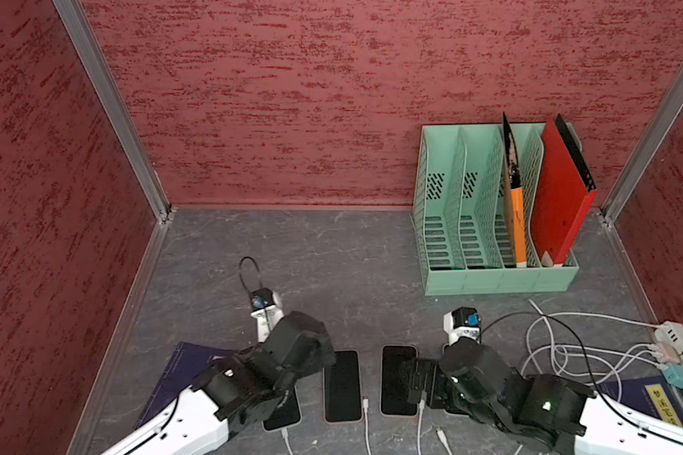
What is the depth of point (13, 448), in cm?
75.5
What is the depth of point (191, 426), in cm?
49.6
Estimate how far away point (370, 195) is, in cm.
124.0
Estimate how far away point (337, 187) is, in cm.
122.3
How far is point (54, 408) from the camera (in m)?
0.854
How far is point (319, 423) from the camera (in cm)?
88.0
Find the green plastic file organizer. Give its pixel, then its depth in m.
(465, 243), 1.155 m
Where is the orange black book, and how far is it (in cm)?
(516, 215), 89.3 cm
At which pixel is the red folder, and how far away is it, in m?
(563, 191), 0.930 m
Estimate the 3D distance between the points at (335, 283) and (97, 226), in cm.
51.8
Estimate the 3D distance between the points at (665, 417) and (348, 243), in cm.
74.5
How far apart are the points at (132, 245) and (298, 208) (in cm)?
41.3
